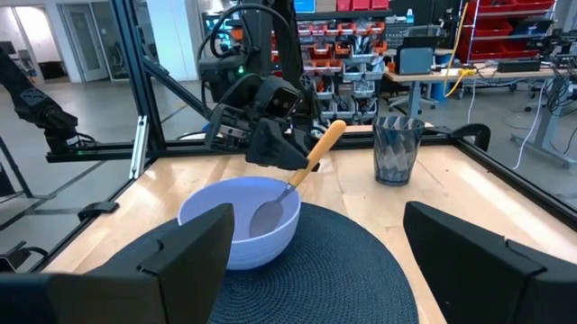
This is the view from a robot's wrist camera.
the depth at the spot at (x=507, y=78) (feet)?
Answer:
7.0 ft
Looking at this photo, what's the depth of the spot at (x=248, y=33) (feet)?
Answer:
1.6 ft
Find the distance between the yellow handle @ (x=322, y=143) and the camera. Measure in feet.
Answer:
1.1 ft
How far away does the spot at (x=361, y=71) sit from the point where this was shot (feet)?
Answer:
7.0 ft
